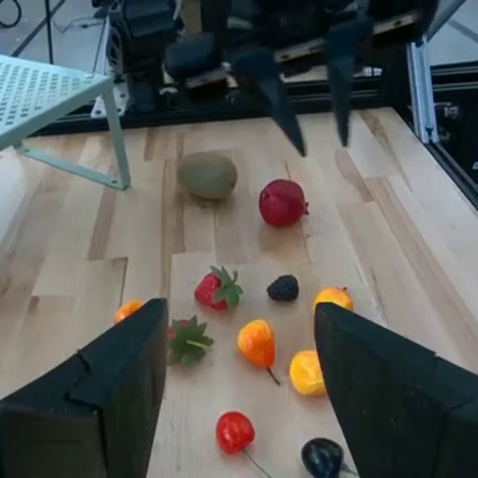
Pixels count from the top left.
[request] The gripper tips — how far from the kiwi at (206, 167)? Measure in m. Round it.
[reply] 0.37
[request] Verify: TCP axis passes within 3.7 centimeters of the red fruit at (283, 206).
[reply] No.
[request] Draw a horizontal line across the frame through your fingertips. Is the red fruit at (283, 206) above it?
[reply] Yes.
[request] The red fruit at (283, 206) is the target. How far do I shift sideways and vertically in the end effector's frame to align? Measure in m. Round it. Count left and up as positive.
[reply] (-0.07, -0.06)
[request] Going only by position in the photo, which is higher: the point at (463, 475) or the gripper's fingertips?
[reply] The gripper's fingertips.
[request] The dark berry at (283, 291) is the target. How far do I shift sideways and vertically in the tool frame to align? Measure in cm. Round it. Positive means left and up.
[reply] (-6, -11)
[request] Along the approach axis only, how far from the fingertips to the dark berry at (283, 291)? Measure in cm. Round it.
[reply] 23
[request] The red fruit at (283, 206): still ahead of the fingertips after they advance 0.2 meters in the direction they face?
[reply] Yes.
